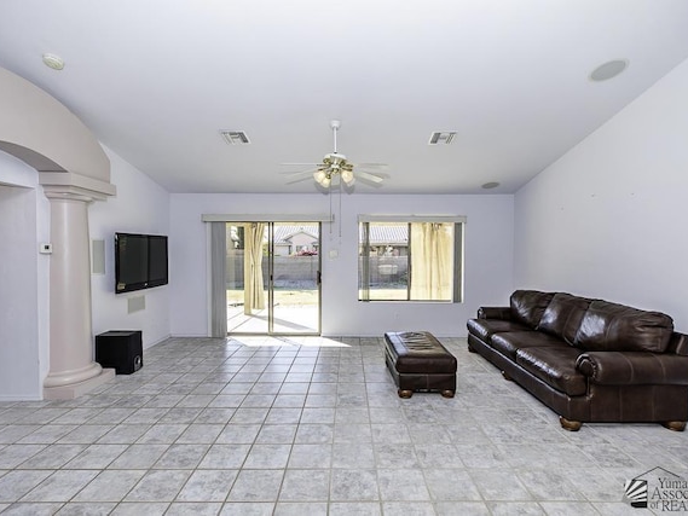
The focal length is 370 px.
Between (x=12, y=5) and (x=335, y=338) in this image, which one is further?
(x=335, y=338)

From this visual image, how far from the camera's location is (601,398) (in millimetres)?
3062

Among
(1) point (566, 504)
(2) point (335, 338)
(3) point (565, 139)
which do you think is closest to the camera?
(1) point (566, 504)

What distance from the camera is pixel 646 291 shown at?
11.7 ft

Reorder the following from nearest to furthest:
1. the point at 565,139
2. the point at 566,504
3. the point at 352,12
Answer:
the point at 566,504
the point at 352,12
the point at 565,139

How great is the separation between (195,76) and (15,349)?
328 centimetres

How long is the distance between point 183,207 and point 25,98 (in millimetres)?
3326

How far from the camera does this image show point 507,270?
657cm

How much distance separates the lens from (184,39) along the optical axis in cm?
289

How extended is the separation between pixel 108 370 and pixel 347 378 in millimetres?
2814

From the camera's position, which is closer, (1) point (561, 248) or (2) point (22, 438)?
(2) point (22, 438)

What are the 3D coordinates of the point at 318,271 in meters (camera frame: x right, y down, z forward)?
(-0.45, 0.24, 6.61)

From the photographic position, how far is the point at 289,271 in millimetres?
6644

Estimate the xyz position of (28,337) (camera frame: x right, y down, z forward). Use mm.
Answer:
(-3181, 806, 3817)

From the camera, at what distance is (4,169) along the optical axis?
350 centimetres

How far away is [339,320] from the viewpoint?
21.6ft

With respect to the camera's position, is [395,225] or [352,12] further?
[395,225]

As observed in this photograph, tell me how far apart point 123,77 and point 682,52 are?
4746 millimetres

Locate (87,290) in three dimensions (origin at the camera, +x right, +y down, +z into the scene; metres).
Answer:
(-2.81, 0.36, 4.14)

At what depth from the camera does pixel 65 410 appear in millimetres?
3598

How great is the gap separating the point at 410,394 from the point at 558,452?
4.61ft

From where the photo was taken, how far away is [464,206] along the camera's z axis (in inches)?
256

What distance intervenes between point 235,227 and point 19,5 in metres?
4.16
